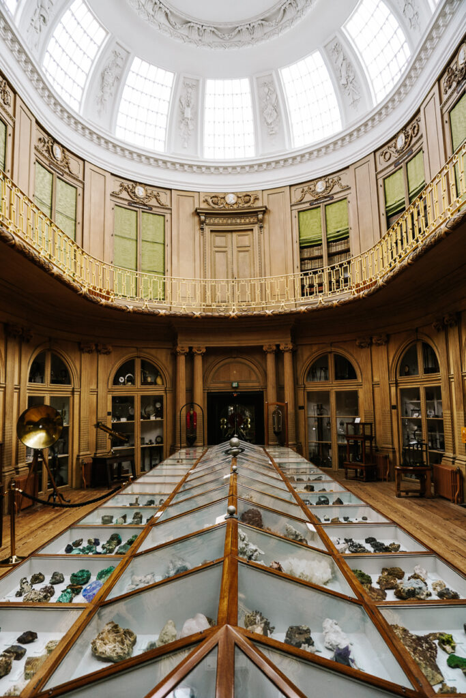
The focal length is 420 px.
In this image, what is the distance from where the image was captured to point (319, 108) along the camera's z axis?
1220 centimetres

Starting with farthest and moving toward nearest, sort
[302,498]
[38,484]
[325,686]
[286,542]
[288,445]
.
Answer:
[288,445] → [38,484] → [302,498] → [286,542] → [325,686]

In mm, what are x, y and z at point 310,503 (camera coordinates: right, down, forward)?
(649, 1289, 3480)

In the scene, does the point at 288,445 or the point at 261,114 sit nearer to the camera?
the point at 288,445

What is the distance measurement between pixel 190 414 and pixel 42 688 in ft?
29.0

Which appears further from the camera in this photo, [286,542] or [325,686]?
[286,542]

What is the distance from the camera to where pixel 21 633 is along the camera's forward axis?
199 cm

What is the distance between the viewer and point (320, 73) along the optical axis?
12.0 meters

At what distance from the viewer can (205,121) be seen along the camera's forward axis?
1280 centimetres

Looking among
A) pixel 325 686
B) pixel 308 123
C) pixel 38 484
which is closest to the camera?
pixel 325 686

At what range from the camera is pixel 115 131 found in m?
11.8

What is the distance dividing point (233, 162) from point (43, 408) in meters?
9.29

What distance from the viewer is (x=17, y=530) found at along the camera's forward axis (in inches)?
243

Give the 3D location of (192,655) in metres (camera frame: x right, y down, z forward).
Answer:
(-0.13, 0.94, 1.28)

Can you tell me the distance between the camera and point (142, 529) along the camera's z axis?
3080 mm

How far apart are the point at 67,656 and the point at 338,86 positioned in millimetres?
13600

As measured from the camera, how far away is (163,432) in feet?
34.9

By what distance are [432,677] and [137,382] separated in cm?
944

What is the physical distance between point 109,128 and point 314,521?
12.1 m

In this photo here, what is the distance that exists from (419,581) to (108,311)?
8.18 meters

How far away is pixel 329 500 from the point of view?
3.67 metres

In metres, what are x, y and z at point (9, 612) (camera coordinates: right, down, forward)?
(-1.10, 1.29, 2.05)

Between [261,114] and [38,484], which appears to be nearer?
[38,484]
